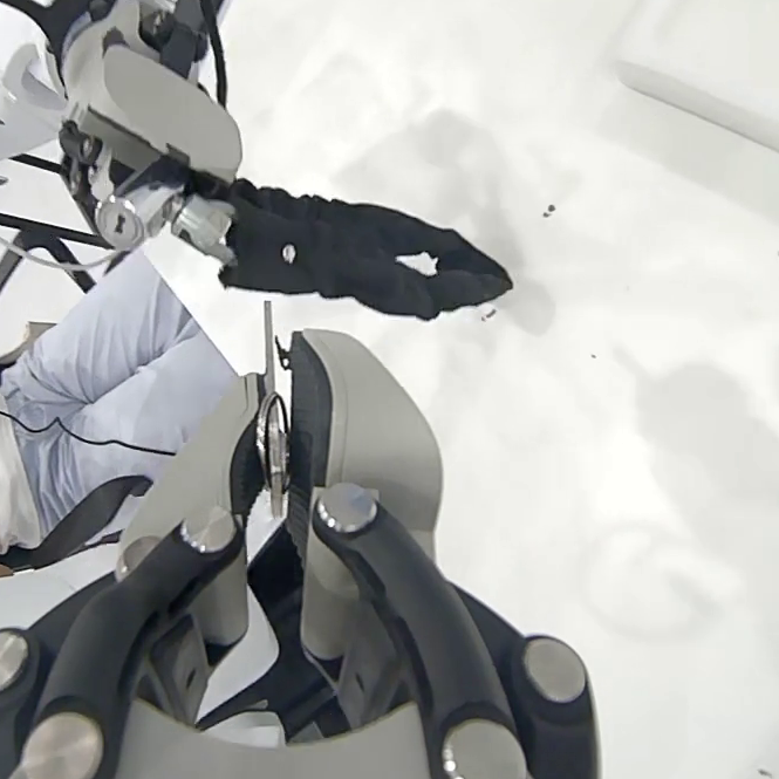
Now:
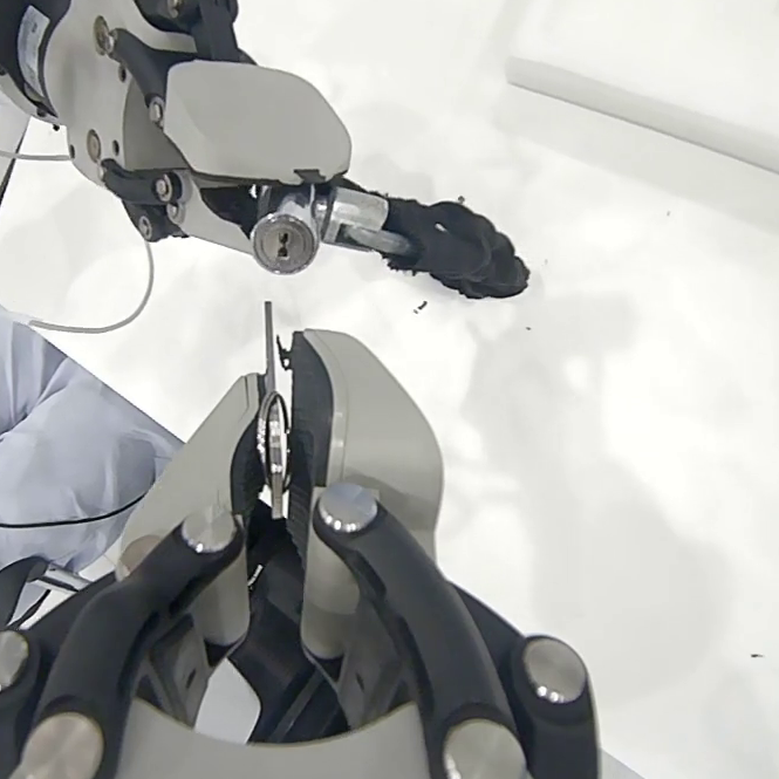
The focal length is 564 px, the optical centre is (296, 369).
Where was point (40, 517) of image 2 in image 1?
[150, 443]
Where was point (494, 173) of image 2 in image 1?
[592, 187]
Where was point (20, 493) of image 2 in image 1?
[139, 420]
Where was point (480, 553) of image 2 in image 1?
[498, 574]
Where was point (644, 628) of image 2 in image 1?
[650, 703]
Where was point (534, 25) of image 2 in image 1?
[650, 25]
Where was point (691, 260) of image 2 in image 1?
out of view
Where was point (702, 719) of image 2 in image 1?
out of view
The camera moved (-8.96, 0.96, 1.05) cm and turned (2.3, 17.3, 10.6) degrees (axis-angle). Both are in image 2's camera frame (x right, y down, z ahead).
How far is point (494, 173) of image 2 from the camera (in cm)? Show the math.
Same point in image 1: (592, 187)
Lens distortion: too large to triangulate
Estimated depth ≈ 40.6 cm
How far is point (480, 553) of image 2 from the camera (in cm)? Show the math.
Same point in image 1: (498, 574)
Lens distortion: small
Corrected for the turn = (498, 574) rotated by (-2.3, -17.3, -10.6) degrees = (356, 562)
Disparity in x = 356 - 480 = -124 px
Pixels from centre = 356 - 296 = 60 px
Depth = (focal length * move right - pixels from centre * move ahead) / disparity = (564 * (-8.96) - 60 * 1.05) / (-124) = (-5053.44 - 63) / (-124) = -5116.44 / (-124) = 41.3 cm
